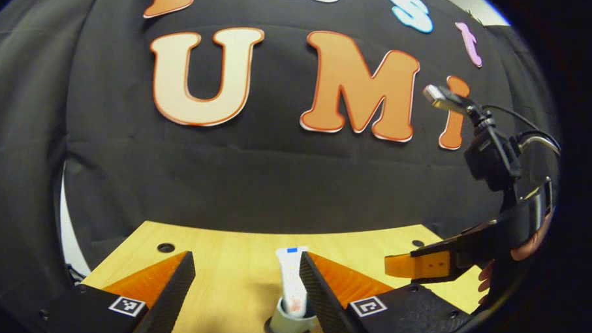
Operator: What's the camera depth reading for the spot at pixel [151, 230]? (Unit: inches) Tell me briefly.
Robot: That's 20.2 in.
Operator: Report the depth value at the spot at pixel [160, 46]. (Unit: inches) Tell me briefly.
Robot: Close to 17.1 in.
Operator: Between the spot at pixel [151, 230] and the spot at pixel [346, 187], what's the distance? (Unit: inches) Tell me briefly.
Robot: They're about 25.5 in apart.
Operator: How much distance lies between the spot at pixel [293, 179] and the spot at pixel [387, 153], point to point? (Unit: inches) Tell me briefly.
Robot: About 13.2 in, straight-line.
